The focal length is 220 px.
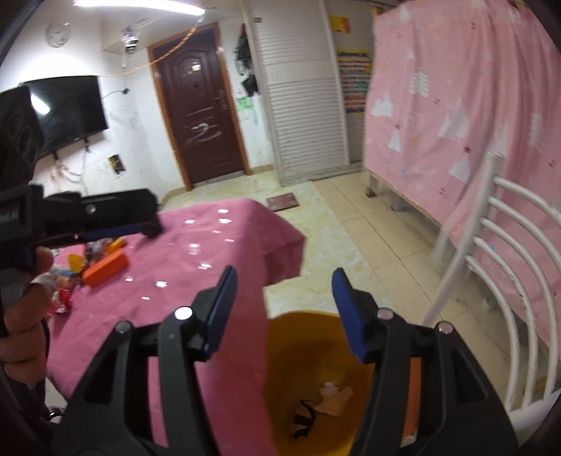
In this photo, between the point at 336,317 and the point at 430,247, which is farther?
the point at 430,247

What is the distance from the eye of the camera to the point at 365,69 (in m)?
1.70

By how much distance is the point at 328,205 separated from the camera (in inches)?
69.49

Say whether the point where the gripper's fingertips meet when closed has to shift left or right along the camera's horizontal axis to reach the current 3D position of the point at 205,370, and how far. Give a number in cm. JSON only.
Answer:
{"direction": "left", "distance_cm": 6.7}

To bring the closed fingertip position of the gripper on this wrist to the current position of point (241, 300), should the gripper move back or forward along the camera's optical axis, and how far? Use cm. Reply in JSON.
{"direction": "forward", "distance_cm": 10.0}

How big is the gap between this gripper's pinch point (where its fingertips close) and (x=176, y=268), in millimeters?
190

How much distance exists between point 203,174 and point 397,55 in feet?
8.25

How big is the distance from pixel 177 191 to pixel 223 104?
1.29 m

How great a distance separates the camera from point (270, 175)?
2.55 metres

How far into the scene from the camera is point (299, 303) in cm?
104.4

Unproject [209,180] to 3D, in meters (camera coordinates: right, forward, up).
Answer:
(-0.984, 2.705, 0.538)

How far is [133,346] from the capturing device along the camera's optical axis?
0.177 ft

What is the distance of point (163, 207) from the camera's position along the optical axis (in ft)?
7.84

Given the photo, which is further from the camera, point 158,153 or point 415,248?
point 158,153

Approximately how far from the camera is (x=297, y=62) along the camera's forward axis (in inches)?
61.77

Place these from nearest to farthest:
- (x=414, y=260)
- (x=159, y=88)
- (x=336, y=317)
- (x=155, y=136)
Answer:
(x=336, y=317), (x=414, y=260), (x=159, y=88), (x=155, y=136)

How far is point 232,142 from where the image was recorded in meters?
2.51

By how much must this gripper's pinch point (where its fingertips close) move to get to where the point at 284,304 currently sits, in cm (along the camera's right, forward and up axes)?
(0.0, 92.6, -39.0)

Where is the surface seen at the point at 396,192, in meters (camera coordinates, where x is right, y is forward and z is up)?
(0.748, 1.299, 0.190)

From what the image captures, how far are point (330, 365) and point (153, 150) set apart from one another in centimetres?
285.8

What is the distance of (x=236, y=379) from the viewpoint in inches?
6.50

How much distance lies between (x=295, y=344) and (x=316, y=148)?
198.8 centimetres

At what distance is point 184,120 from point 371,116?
211.7 centimetres

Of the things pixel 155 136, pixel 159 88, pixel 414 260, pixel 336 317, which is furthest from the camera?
pixel 155 136

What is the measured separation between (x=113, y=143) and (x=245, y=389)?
2.24m

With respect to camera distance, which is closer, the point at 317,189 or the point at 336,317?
the point at 336,317

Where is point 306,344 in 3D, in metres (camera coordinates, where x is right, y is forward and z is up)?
(0.038, 0.325, -0.212)
